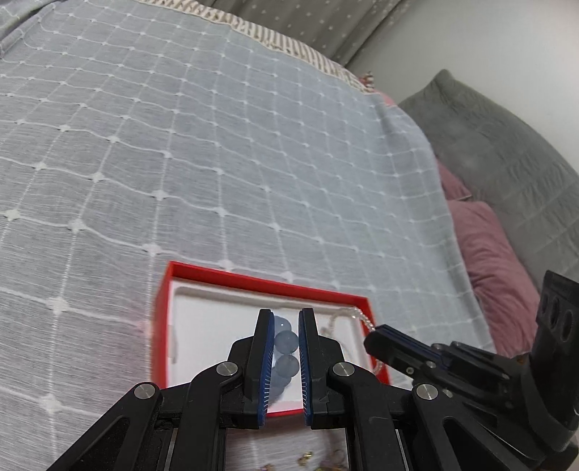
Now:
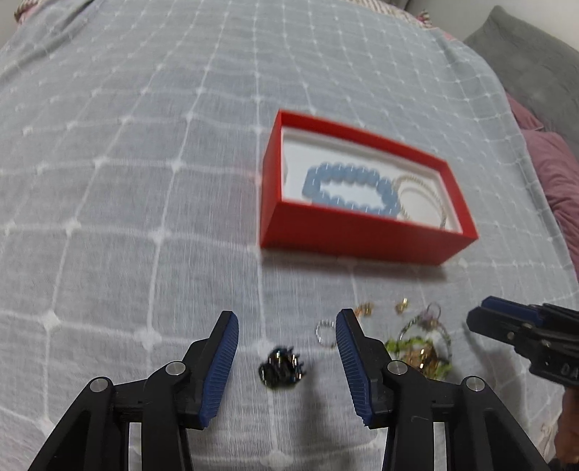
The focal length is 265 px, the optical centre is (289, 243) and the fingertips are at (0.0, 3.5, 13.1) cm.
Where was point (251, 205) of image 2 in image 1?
[140, 365]
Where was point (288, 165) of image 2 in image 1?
[178, 336]
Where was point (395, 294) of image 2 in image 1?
[297, 447]
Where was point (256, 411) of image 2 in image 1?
out of view
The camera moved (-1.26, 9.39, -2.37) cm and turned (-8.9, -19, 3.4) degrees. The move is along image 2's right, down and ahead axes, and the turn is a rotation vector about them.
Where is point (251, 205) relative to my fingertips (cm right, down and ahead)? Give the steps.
Same point in image 1: (140, 365)
Lens distortion: too large to triangulate
Estimated depth ≈ 20.7 cm
Right of the camera = (x - centre x) × depth / focal length = (251 - 289) × 20.7 / 265 = -3.0 cm
Down from the camera = (y - centre y) × depth / focal length = (205 - 243) × 20.7 / 265 = -3.0 cm
From the fingertips = (right, down, depth) - fingertips = (-3.0, -3.0, 20.7) - (0.0, 3.5, 13.1) = (-3.0, -6.5, 7.6) cm
Between the fingers? no
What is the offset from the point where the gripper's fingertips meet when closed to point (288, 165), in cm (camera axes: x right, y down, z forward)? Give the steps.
Same point in image 1: (178, 336)
Lens distortion: too large to triangulate
Estimated depth ≈ 18.9 cm
Right of the camera = (x - centre x) × depth / focal length = (288 - 289) × 18.9 / 265 = -0.1 cm
Down from the camera = (y - centre y) × depth / focal length = (165 - 243) × 18.9 / 265 = -5.6 cm
From the fingertips = (right, down, depth) - fingertips = (-0.1, -5.6, 18.9) - (0.0, 3.5, 13.1) = (-0.1, -9.1, 5.8) cm
Between the fingers? no
